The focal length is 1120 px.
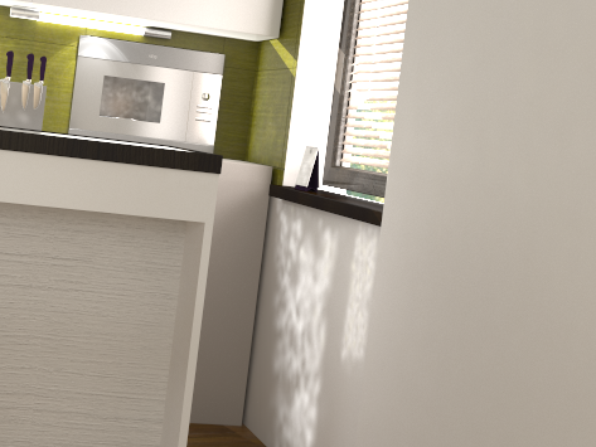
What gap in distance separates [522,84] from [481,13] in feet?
0.99

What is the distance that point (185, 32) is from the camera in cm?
493

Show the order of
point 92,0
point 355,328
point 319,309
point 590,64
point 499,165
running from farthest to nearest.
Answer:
1. point 92,0
2. point 319,309
3. point 355,328
4. point 499,165
5. point 590,64

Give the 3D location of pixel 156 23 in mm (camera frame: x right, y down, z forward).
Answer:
(-597, -851, 4675)

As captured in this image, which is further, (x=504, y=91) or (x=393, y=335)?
(x=393, y=335)

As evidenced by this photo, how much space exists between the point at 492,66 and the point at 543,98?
266 millimetres

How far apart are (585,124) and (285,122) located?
7.44 feet

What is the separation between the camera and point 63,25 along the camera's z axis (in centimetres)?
475

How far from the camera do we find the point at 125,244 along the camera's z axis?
10.9 feet

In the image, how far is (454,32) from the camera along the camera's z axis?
9.94 ft

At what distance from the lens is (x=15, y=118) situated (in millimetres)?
4576

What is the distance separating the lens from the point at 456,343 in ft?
9.45

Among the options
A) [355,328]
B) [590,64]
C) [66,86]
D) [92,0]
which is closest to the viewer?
[590,64]

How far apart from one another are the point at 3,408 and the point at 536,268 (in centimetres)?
160

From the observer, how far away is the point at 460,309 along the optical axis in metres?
2.88

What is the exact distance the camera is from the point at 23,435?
3271 mm

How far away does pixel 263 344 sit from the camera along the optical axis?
4.61 metres

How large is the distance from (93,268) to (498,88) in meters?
1.29

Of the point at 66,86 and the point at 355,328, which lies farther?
the point at 66,86

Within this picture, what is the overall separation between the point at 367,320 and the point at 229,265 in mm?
1088

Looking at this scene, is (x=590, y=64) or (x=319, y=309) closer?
(x=590, y=64)

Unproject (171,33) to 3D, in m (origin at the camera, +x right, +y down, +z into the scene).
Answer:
(-0.56, -0.85, 4.91)

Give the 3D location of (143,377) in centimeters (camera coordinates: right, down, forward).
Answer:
(-47, 46, 337)
